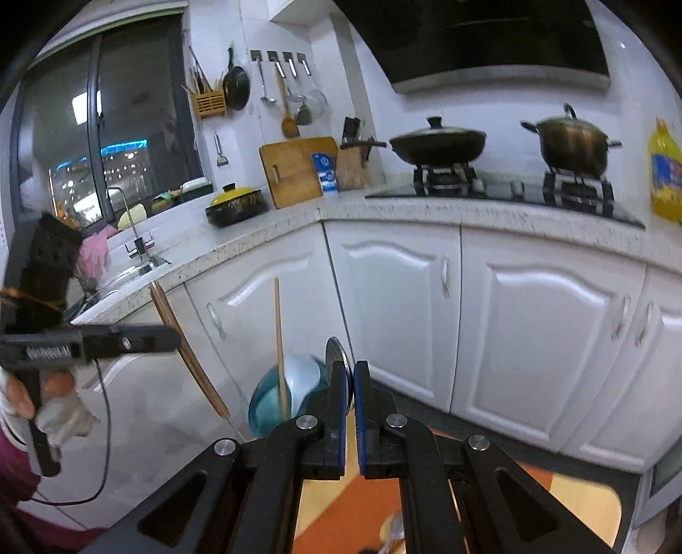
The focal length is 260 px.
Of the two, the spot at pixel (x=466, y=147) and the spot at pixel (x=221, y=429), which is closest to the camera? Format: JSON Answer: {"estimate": "spot at pixel (x=466, y=147)"}
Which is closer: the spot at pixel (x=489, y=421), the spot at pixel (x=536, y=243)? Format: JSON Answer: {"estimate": "spot at pixel (x=536, y=243)"}
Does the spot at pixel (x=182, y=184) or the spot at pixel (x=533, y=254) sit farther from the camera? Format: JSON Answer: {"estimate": "spot at pixel (x=182, y=184)"}
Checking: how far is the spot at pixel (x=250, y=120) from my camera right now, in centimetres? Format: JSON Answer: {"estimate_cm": 86.9}
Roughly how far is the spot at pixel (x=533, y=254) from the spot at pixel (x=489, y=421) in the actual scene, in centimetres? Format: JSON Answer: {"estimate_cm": 57.0}
